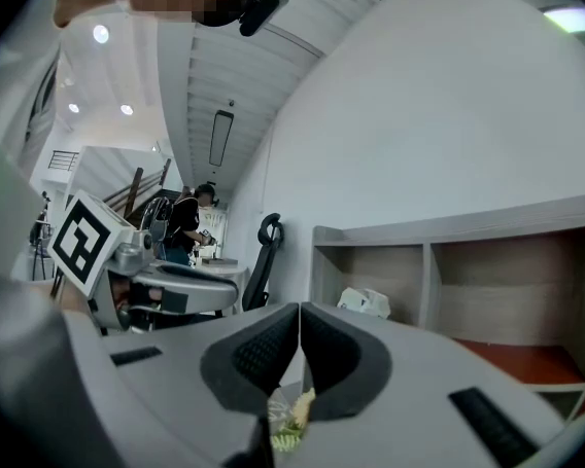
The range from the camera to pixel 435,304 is 22 cm.
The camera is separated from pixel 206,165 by 276 cm.
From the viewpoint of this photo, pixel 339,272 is 51 cm away.
